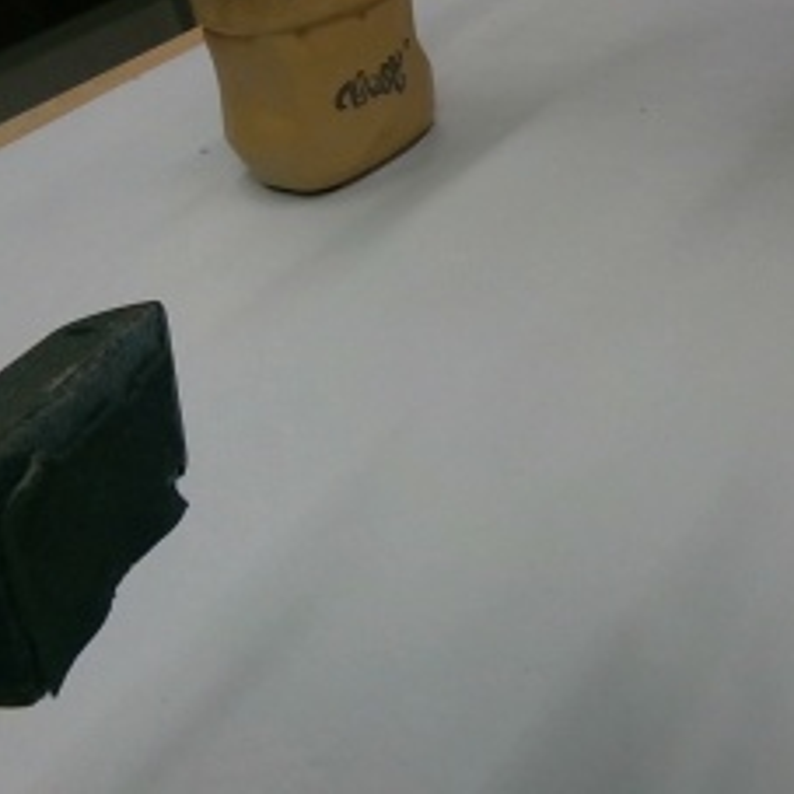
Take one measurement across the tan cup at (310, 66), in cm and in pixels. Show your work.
True span: about 7.3 cm
Edges: (222, 86), (417, 43)
Span in the image = sqrt((417 - 222)^2 + (86 - 43)^2) = 200 px
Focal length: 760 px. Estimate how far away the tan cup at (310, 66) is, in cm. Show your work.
Distance = focal length * true span / span in the image = 760 * 7.3 / 200 = 27.7 cm
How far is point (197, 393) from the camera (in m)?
0.218
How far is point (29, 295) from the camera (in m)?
0.275
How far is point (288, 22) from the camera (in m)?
0.248
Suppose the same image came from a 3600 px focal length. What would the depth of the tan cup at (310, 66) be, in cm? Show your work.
Distance = focal length * true span / span in the image = 3600 * 7.3 / 200 = 131.4 cm
